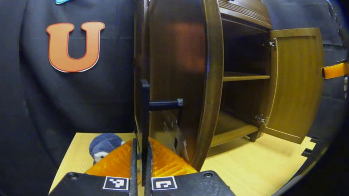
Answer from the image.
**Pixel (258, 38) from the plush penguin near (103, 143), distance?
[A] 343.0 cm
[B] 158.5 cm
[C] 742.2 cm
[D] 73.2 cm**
D

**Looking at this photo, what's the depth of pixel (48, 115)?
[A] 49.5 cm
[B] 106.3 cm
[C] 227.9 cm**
A

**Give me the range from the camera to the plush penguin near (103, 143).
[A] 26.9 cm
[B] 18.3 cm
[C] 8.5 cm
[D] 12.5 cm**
A

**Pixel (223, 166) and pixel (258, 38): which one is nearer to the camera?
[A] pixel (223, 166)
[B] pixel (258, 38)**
A

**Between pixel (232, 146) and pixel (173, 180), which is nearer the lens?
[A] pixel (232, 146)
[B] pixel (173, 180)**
B

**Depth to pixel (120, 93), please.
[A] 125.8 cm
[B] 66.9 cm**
B

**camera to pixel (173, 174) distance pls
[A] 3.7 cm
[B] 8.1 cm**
B

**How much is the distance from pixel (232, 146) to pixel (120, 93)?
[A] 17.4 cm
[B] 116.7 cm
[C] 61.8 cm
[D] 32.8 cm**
C

